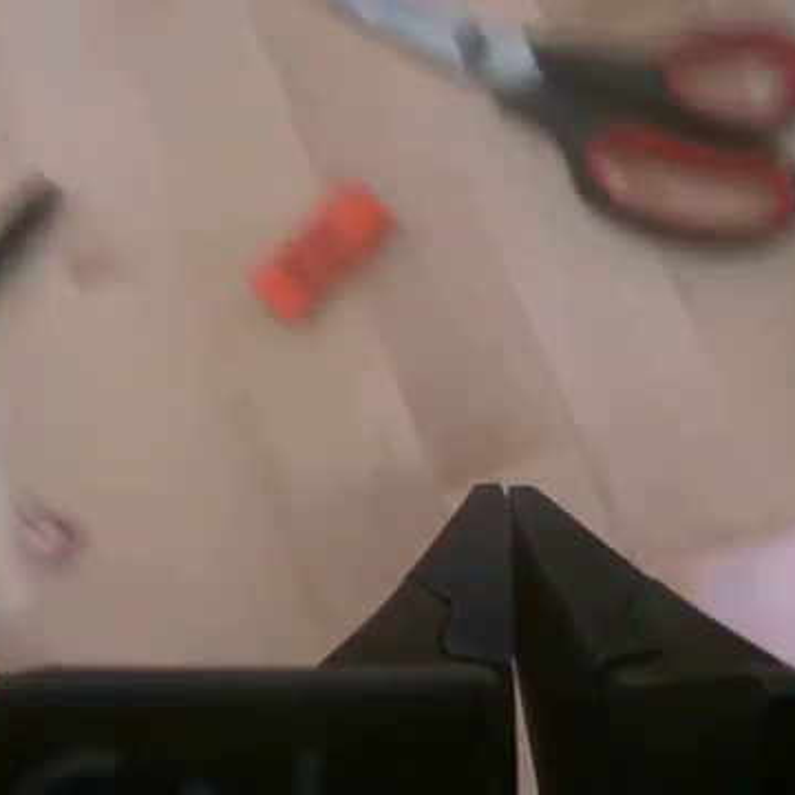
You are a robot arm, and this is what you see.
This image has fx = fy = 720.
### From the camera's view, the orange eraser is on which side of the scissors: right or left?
Left.

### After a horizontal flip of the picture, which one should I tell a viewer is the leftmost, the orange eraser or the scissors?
The scissors.

